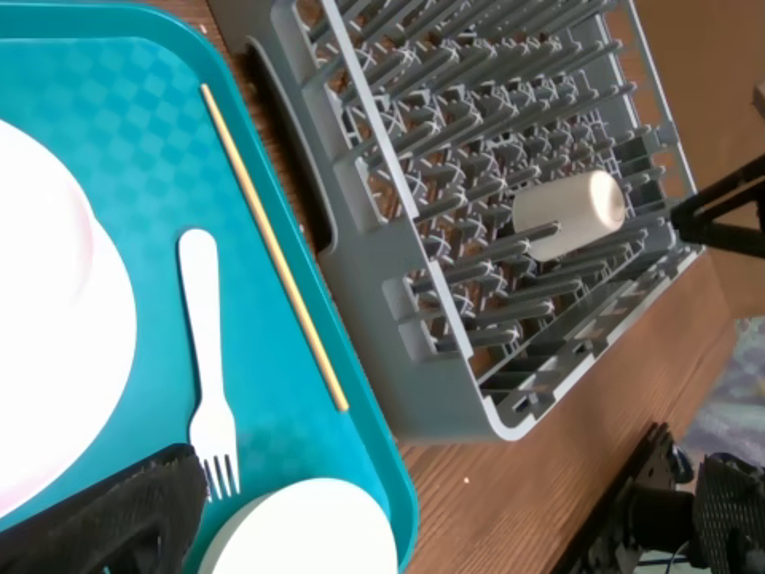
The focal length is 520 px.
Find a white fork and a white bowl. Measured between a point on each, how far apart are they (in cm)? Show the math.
White fork: at (201, 359), depth ≈ 30.4 cm
White bowl: at (298, 534), depth ≈ 29.4 cm
Offset across the image ≈ 11.6 cm
Depth offset = 30.4 - 29.4 = 1.0 cm
Total distance = √(offset across the image² + depth offset²) = √(11.6² + 1.0²) = 11.6 cm
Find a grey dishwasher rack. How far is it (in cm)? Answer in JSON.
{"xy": [466, 367], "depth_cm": 33.0}
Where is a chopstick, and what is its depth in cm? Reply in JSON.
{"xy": [273, 247], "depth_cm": 35.1}
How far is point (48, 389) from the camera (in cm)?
25.2
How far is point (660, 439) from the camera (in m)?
0.645
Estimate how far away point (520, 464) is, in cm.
49.0
